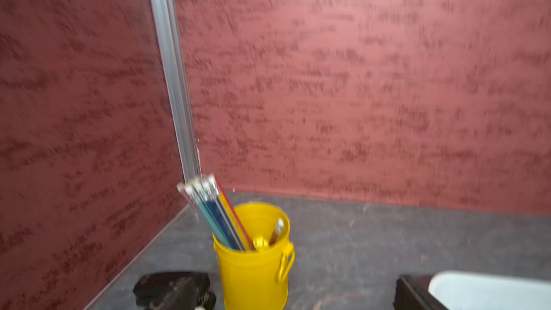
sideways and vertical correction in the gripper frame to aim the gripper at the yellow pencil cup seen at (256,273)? Move 1.7 in to the left and 4.7 in down.
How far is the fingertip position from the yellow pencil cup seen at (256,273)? I estimate 6.4 in.
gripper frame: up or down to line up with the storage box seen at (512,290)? In the gripper's own frame, the vertical direction toward the storage box seen at (512,290) is down.
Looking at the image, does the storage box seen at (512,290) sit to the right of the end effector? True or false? true
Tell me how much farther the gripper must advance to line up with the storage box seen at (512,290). 4.7 in more.
